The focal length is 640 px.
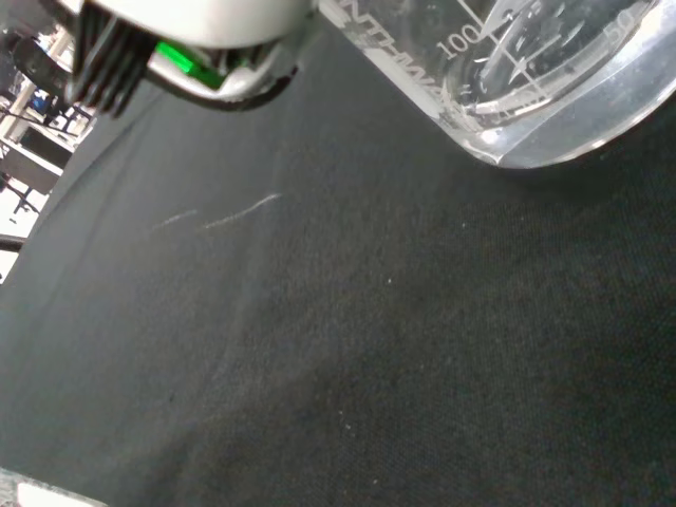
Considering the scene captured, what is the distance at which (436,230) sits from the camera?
15.7 centimetres

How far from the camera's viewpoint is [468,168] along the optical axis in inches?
6.36

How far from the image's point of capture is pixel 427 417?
0.128 m

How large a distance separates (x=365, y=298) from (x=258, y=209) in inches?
3.85

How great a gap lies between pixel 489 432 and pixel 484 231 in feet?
0.155

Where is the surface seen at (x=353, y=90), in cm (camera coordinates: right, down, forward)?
(0.5, -6.2, 24.2)

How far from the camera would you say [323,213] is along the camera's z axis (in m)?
0.207

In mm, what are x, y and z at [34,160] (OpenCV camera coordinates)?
(-1811, -561, 3852)

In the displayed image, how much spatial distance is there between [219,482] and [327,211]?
86 mm

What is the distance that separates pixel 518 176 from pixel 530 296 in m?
0.033

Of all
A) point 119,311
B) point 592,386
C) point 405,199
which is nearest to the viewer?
point 592,386

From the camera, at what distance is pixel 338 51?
27.6 centimetres

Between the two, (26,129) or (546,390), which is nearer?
(546,390)

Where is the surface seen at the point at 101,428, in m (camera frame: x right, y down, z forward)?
(-0.092, 0.067, 0.250)

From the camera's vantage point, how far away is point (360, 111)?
228 millimetres

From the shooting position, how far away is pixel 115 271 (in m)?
0.354

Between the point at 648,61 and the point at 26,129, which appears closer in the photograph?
the point at 648,61

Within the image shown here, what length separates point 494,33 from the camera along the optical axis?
12.2 centimetres

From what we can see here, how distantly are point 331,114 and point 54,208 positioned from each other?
18.96 inches

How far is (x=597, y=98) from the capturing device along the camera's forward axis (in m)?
0.124

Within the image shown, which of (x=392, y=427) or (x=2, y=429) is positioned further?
(x=2, y=429)

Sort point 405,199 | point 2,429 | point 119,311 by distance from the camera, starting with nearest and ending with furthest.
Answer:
point 405,199
point 119,311
point 2,429
